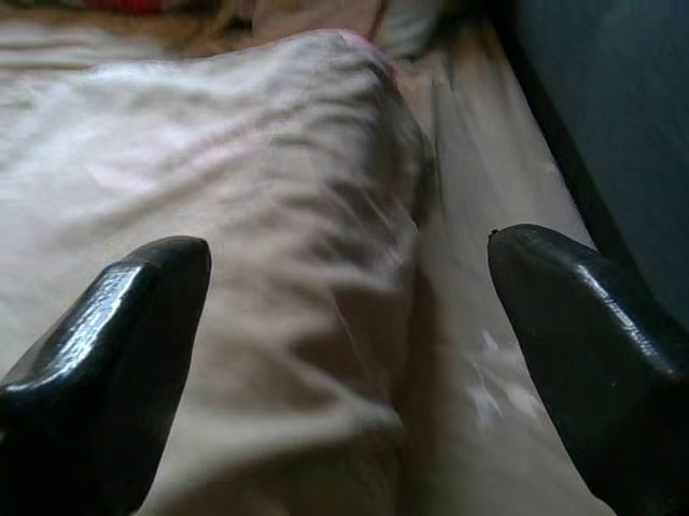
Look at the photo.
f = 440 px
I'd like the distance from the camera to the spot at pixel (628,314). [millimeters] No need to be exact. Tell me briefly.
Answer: The depth is 63 millimetres.
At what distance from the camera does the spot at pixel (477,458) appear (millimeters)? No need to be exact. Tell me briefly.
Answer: 247 millimetres.
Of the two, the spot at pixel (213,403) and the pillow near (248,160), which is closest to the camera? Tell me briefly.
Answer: It's the spot at pixel (213,403).
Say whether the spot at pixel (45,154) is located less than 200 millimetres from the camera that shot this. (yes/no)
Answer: No.
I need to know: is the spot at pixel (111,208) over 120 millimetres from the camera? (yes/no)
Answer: Yes.
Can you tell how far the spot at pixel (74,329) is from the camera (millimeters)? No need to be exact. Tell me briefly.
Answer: Estimated at 61 millimetres.
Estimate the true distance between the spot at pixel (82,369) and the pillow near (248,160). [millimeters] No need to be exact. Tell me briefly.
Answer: Estimated: 227 millimetres.
